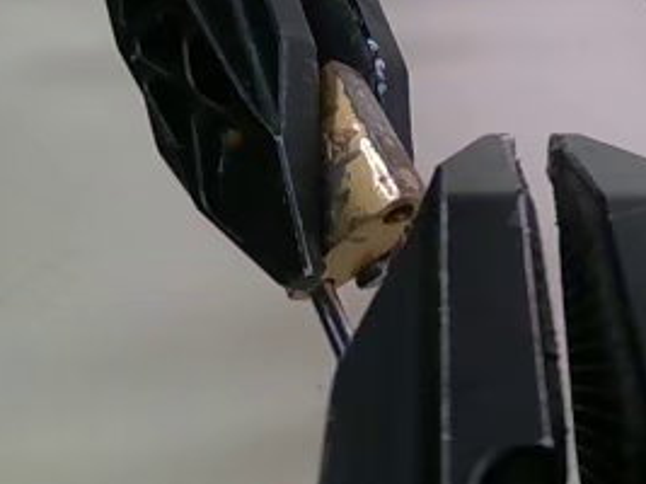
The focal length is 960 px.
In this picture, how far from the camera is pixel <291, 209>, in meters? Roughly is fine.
~0.11 m

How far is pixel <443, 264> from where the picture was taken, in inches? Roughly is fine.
~3 in

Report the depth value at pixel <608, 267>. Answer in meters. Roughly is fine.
~0.07 m

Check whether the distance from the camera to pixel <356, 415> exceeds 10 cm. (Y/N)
N

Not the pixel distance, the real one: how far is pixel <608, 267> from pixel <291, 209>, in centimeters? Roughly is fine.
~4 cm

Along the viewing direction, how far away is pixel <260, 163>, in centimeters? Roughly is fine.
~11 cm

